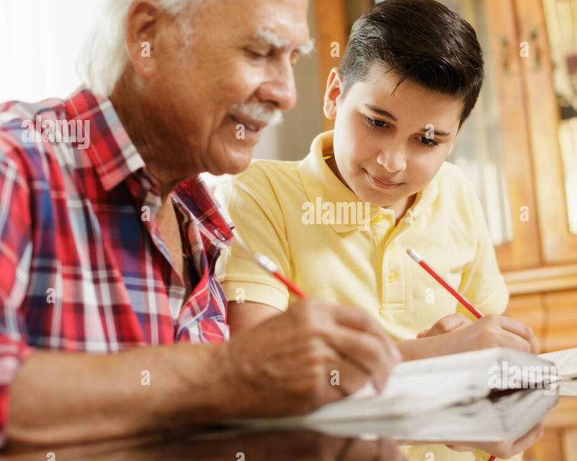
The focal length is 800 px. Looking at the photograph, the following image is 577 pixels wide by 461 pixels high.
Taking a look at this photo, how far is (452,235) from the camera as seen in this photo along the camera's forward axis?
1365 mm

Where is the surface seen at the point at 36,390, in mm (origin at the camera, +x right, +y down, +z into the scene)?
(-185, 118, 597)

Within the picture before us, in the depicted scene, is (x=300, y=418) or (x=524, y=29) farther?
(x=524, y=29)

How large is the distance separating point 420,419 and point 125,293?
0.34 meters

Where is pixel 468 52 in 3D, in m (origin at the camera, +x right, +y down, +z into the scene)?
(0.28, -0.28, 1.25)

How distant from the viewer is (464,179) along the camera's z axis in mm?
1502

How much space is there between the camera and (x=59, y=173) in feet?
2.66

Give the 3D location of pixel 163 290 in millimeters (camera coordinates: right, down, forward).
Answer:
(-136, 66, 885)

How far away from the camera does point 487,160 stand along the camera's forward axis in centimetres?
252

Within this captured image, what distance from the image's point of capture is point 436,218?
53.2 inches

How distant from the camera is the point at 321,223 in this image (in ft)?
4.23

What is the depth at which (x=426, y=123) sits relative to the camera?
1.19 meters

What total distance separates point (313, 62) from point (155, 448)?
8.18ft

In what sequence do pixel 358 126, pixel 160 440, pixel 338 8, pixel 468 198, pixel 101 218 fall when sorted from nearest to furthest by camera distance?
pixel 160 440 → pixel 101 218 → pixel 358 126 → pixel 468 198 → pixel 338 8

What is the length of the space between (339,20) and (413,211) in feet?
5.39

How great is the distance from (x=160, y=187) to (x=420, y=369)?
385 millimetres

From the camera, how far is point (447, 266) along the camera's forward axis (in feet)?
4.33

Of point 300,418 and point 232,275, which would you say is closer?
point 300,418

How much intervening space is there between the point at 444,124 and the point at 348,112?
0.50 ft

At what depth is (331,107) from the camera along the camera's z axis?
54.1 inches

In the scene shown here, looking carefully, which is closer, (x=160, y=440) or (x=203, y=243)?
(x=160, y=440)

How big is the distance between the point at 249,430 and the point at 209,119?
0.39 metres

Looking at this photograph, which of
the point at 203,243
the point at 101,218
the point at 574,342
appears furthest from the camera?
the point at 574,342
